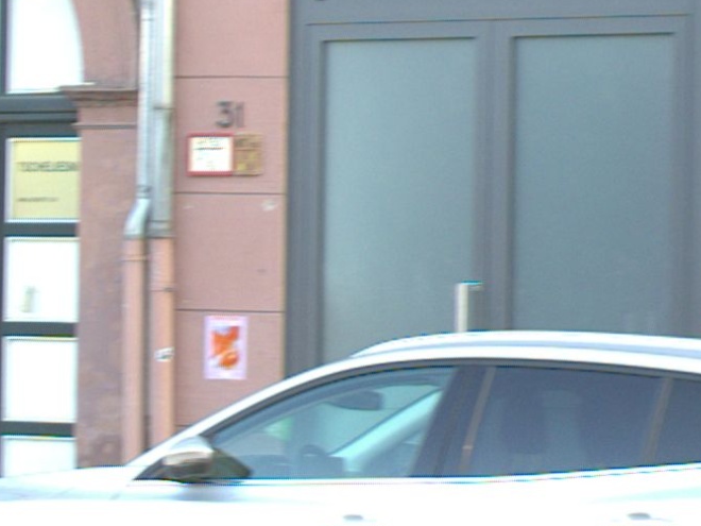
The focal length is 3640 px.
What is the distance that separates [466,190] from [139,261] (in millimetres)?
1759

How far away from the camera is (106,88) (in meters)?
17.7

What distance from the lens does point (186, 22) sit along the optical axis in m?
17.4

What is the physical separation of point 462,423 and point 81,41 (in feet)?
17.0

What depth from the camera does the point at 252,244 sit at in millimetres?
17268

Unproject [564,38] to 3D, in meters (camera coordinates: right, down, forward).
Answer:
(0.98, -1.02, 16.62)

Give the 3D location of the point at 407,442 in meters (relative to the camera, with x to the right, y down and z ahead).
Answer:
(0.21, 0.66, 13.53)

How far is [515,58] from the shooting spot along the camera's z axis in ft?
55.0

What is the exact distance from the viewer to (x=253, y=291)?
17265 mm

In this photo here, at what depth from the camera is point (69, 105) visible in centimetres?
1800

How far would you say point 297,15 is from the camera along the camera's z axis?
17201mm

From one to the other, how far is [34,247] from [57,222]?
173 mm

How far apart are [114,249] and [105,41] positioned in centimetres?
107

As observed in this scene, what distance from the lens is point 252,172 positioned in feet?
56.8

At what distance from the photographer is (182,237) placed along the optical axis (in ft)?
57.0

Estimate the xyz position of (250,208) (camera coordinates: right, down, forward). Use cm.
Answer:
(-48, -26, 1730)
